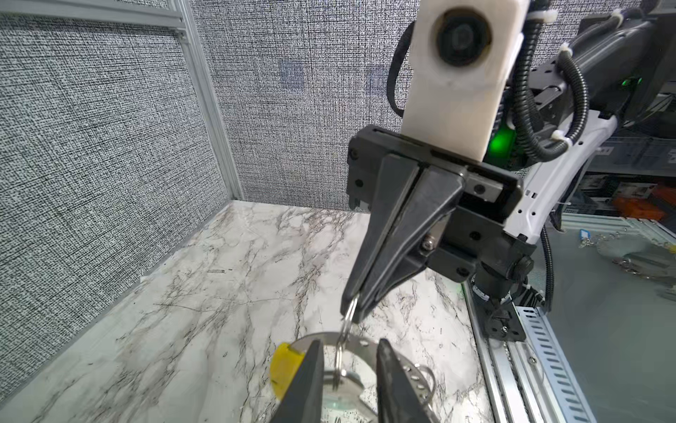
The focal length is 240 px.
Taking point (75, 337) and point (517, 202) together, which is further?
point (75, 337)

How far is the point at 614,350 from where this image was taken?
0.40 metres

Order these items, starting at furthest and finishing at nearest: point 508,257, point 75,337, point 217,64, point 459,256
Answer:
1. point 217,64
2. point 75,337
3. point 508,257
4. point 459,256

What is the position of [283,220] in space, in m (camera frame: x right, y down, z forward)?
(-0.193, 0.010, 0.710)

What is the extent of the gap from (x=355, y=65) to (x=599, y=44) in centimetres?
46.3

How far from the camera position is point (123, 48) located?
49.6 cm

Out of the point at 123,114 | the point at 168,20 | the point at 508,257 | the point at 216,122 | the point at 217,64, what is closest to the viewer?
the point at 508,257

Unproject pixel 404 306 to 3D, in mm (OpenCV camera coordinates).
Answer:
(112, 165, 472)

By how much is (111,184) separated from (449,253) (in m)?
0.68

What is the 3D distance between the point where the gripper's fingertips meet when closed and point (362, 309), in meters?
0.02

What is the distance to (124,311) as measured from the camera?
0.47 meters

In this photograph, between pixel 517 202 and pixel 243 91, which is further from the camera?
pixel 243 91

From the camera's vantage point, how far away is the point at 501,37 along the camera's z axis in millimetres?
82

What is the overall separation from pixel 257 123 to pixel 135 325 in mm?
554

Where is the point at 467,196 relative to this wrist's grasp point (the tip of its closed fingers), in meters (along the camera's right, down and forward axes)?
(0.073, -0.063, 0.050)

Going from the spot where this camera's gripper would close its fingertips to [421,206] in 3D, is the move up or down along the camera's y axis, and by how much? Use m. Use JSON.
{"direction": "up", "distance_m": 0.056}

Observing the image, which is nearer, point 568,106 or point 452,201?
point 452,201

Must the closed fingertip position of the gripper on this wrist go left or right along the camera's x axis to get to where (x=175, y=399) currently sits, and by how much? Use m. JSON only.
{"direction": "left", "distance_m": 0.257}

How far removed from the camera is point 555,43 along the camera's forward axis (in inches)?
20.19

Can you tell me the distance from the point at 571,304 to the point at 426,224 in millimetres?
568

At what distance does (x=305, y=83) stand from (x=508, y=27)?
25.56 inches

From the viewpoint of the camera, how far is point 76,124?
0.44 metres

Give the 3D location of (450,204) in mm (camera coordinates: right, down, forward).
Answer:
(52, -6, 120)

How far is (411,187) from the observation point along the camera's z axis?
12.6cm

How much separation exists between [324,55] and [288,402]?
0.69m

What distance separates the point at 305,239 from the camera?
64.1 centimetres

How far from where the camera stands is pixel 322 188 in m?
0.80
